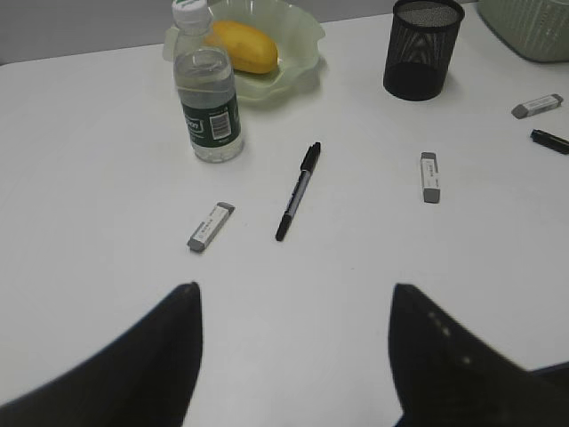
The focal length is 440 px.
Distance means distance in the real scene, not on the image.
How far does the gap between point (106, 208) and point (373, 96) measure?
352 mm

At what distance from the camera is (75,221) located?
0.448 metres

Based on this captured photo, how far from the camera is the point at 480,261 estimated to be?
0.400 meters

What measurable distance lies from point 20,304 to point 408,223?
14.29 inches

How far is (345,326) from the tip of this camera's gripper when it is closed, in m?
0.259

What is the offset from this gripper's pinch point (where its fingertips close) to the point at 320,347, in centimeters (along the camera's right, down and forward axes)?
(2.6, 8.9, 23.2)

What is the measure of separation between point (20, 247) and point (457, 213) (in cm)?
43.0

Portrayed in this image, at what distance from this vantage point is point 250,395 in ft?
1.084

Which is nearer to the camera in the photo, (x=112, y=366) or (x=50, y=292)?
(x=112, y=366)

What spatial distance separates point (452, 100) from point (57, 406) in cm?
57.2

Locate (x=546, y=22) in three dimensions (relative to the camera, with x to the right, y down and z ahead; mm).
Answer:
(330, -220, 556)

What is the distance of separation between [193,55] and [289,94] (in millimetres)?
192

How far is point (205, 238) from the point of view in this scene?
416mm

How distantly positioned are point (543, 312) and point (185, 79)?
379 mm

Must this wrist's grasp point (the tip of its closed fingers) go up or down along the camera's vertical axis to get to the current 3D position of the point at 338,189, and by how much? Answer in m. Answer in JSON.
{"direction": "up", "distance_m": 0.040}

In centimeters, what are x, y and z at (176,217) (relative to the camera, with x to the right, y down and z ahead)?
(-11.1, 2.1, 44.7)

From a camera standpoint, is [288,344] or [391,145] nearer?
[288,344]

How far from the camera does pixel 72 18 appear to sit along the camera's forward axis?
61.9 centimetres

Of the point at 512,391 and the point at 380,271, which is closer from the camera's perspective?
the point at 512,391

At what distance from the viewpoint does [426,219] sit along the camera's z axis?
43.5 centimetres

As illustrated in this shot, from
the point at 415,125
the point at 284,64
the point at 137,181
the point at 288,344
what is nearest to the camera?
the point at 288,344

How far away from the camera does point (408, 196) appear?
455 millimetres

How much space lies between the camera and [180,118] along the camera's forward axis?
55.3 cm

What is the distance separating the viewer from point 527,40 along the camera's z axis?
0.591 metres

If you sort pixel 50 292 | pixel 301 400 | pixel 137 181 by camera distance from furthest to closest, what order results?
pixel 137 181
pixel 50 292
pixel 301 400

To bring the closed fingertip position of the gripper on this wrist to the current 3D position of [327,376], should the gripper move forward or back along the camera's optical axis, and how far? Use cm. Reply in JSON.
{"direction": "forward", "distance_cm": 21.7}

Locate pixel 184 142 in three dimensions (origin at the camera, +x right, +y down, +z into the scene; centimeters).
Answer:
(-12.0, -6.5, 52.4)
